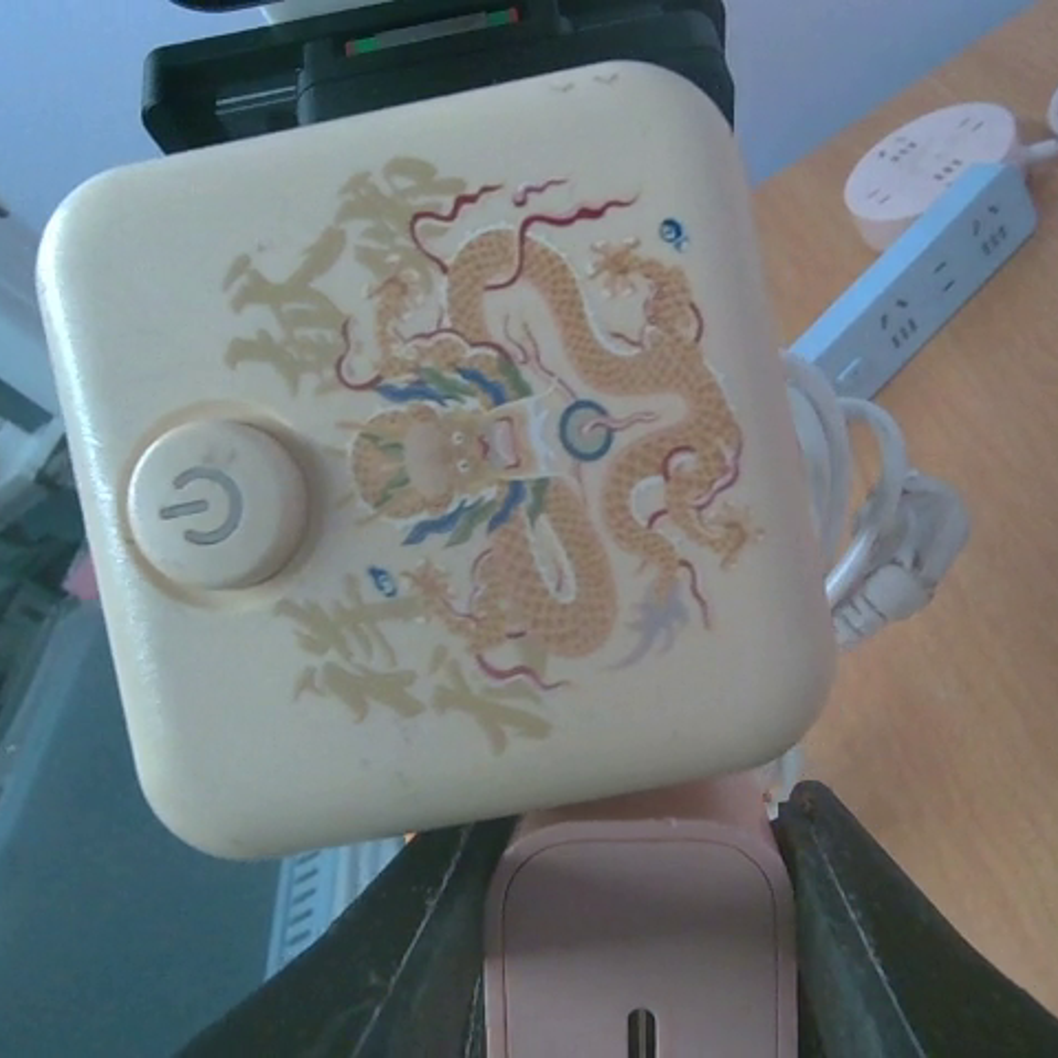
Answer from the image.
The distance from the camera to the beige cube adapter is 63 millimetres.
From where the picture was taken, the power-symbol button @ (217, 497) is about 62 millimetres away.
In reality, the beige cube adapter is 53 millimetres wide.
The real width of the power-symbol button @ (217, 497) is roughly 13 millimetres.
